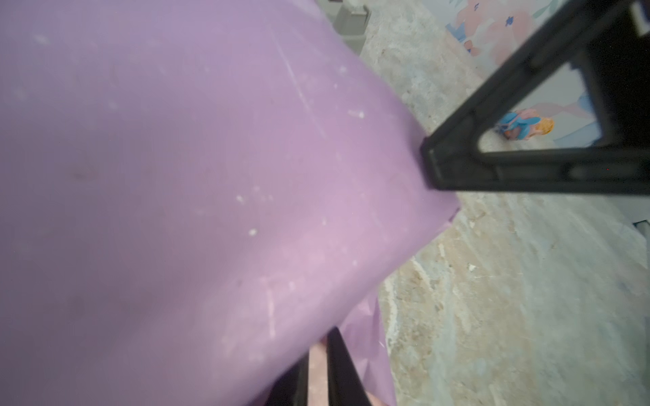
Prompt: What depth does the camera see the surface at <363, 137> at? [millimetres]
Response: About 70 mm.

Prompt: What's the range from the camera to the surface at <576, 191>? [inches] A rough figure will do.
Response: About 2 in.

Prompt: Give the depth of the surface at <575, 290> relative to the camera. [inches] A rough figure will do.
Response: About 9 in.

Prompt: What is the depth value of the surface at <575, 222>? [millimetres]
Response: About 294 mm.

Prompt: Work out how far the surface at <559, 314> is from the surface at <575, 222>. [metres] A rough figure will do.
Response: About 0.16 m.

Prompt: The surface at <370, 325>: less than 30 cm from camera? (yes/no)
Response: Yes.

